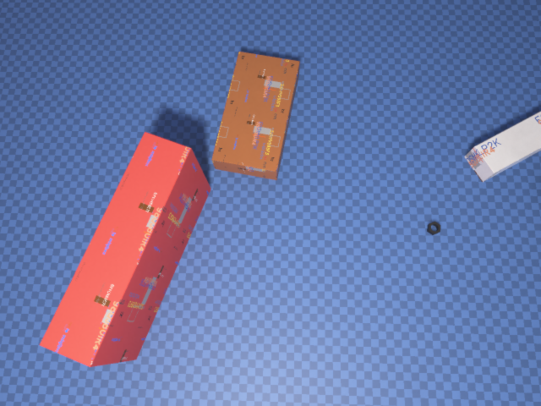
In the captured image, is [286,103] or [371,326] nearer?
[371,326]

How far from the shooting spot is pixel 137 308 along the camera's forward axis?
54.0 cm

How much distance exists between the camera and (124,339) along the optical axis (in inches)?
21.08

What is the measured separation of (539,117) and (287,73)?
1.176 ft

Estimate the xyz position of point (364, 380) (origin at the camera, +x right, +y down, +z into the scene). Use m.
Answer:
(0.121, 0.227, 0.596)

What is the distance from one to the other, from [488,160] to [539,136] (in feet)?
0.269

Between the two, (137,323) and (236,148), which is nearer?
(137,323)

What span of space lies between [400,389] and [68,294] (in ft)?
1.364

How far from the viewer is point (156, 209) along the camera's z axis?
0.506 m

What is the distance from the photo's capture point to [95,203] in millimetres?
671

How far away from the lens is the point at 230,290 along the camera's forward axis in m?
0.631

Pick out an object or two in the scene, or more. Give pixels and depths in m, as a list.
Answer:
- box (256,116): 0.660 m

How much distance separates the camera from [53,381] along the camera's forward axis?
605 mm

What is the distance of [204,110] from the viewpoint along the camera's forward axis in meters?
0.708

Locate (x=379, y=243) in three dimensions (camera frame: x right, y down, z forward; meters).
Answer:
(0.151, 0.056, 0.644)

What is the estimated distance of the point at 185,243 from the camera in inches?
25.23

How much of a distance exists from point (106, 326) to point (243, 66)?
40.9 centimetres

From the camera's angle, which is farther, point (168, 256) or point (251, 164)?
point (251, 164)
